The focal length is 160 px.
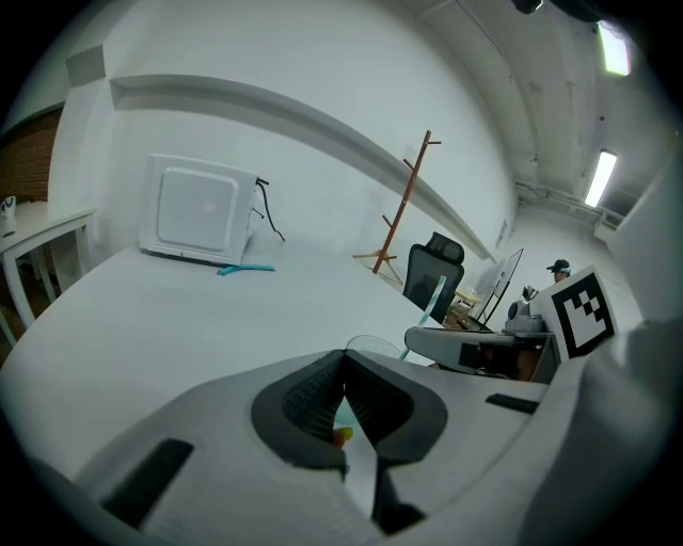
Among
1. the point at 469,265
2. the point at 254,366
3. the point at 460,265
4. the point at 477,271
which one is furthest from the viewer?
the point at 477,271

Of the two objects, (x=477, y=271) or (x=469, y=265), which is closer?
(x=469, y=265)

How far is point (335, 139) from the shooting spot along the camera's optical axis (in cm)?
83.6

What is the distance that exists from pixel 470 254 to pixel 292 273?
8.863 ft

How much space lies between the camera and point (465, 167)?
122.6cm

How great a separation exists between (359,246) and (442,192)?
35.84 inches

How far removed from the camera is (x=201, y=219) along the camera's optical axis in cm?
29.6

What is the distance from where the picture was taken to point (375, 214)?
1.18 meters

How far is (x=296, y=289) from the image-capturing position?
16.70 inches

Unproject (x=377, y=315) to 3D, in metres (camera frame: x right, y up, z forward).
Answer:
(0.102, -0.125, 0.450)

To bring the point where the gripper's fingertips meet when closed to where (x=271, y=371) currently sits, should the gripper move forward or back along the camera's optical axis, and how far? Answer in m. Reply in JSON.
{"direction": "back", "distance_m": 0.037}

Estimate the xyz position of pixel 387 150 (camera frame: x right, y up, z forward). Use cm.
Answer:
(29.4, 77.4, 86.5)

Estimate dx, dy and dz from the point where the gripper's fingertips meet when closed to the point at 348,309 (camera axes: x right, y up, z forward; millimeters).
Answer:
(10, -48, 313)

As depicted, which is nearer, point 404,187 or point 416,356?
point 416,356

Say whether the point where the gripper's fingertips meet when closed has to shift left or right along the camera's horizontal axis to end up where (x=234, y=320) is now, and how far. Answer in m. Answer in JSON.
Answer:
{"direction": "left", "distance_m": 0.195}

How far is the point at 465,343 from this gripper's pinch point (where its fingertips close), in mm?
96

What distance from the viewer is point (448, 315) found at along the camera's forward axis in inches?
101.15

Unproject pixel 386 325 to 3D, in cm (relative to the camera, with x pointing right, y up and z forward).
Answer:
(12.1, -14.6, 41.3)

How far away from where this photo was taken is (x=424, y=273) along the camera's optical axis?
3.711 ft

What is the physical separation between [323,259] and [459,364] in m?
0.73

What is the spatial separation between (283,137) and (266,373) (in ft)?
3.55

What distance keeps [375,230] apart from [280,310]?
1085mm

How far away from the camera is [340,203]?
1034 millimetres

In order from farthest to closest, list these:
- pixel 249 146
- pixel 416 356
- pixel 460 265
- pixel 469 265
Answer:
pixel 469 265
pixel 460 265
pixel 249 146
pixel 416 356

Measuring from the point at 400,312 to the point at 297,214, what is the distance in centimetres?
81.0

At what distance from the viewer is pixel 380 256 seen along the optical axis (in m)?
1.03

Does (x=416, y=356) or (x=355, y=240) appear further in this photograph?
(x=355, y=240)
